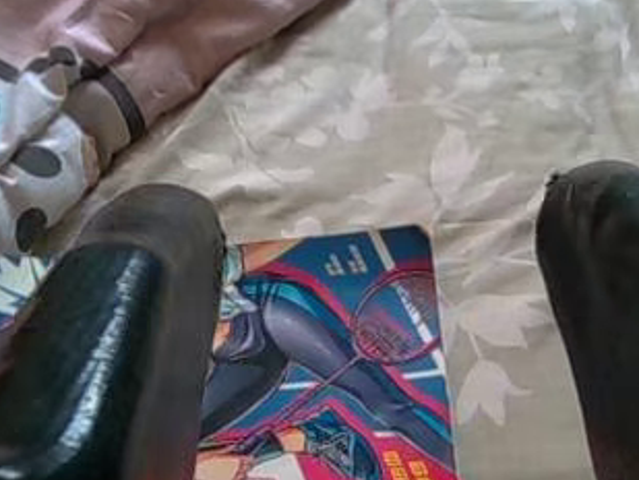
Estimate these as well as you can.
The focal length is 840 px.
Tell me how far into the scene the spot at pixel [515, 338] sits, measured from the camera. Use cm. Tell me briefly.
The camera sees the spot at pixel [515, 338] at a depth of 36.6 centimeters.

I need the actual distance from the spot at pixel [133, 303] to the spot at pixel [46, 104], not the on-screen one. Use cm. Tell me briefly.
The spot at pixel [133, 303] and the spot at pixel [46, 104] are 38.8 centimeters apart.

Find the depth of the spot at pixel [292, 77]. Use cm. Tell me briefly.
Relative to the camera, the spot at pixel [292, 77] sits at a depth of 48.4 centimeters.

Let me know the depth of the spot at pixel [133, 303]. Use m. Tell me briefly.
Seen from the camera, the spot at pixel [133, 303] lies at a depth of 0.068 meters.

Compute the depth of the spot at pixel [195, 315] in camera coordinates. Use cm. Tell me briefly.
The spot at pixel [195, 315] lies at roughly 8.2 centimeters from the camera.

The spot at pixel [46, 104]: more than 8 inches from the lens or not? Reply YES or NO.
YES.

